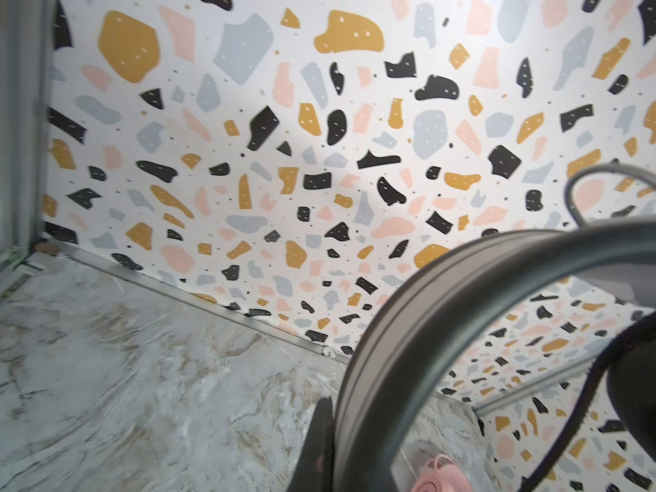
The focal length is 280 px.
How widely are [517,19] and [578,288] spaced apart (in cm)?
53.1

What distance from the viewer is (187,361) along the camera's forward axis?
18.36 inches

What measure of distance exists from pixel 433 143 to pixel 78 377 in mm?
563

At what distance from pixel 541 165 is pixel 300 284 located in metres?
0.448

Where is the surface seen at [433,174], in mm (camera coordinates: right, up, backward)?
(162, 100, -412)

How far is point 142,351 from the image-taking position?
439 millimetres

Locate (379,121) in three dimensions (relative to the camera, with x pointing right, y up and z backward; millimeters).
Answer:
(69, 152, -367)

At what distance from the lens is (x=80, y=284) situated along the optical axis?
45.0 centimetres

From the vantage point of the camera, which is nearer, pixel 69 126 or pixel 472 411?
pixel 69 126

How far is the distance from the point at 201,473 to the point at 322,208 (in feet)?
1.296

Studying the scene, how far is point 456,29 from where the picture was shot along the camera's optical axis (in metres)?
0.308

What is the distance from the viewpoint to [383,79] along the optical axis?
13.30 inches

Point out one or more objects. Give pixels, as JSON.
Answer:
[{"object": "pink headphones", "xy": [438, 477]}]

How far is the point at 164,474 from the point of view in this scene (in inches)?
14.33

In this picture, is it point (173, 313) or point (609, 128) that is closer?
point (609, 128)

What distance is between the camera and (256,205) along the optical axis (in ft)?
1.457

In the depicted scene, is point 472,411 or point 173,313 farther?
point 472,411

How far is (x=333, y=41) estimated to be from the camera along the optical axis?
316mm
